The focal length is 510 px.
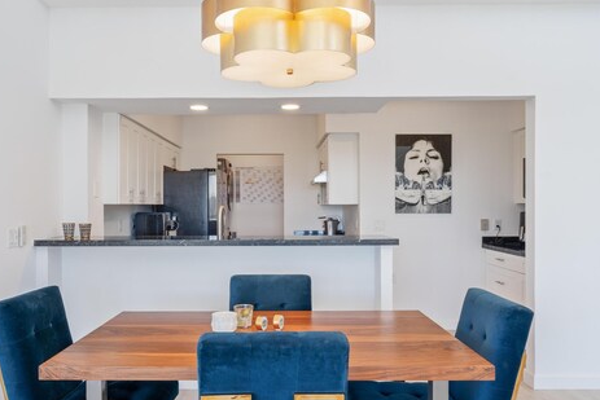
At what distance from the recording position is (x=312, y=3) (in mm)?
1571

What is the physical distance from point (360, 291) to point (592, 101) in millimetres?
1977

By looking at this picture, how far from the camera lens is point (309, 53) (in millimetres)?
1742

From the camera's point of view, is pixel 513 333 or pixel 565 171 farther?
pixel 565 171

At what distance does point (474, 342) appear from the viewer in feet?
6.83

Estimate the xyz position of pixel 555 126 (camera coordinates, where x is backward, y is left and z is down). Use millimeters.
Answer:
(-3500, -1678, -485)

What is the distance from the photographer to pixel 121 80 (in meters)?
3.34

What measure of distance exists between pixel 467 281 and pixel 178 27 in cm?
350

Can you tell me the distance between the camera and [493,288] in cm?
479

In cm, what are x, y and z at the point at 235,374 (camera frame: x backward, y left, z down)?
(-141, 18, 49)

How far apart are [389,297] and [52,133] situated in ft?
7.98

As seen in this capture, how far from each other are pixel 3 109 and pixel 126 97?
2.59 feet

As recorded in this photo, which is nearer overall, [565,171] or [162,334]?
[162,334]

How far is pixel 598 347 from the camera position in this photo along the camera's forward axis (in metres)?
3.49

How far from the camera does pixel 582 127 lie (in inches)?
138

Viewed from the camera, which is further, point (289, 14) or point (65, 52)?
point (65, 52)

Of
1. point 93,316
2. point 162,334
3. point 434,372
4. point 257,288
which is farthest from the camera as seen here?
point 93,316

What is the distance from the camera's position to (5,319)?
1781mm

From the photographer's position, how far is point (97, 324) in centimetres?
333

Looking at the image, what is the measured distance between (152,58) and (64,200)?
3.75 feet

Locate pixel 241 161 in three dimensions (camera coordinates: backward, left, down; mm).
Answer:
(-6984, 800, -529)

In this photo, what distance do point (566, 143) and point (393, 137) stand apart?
5.83ft

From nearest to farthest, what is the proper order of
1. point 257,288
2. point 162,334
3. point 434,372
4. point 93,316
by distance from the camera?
point 434,372
point 162,334
point 257,288
point 93,316
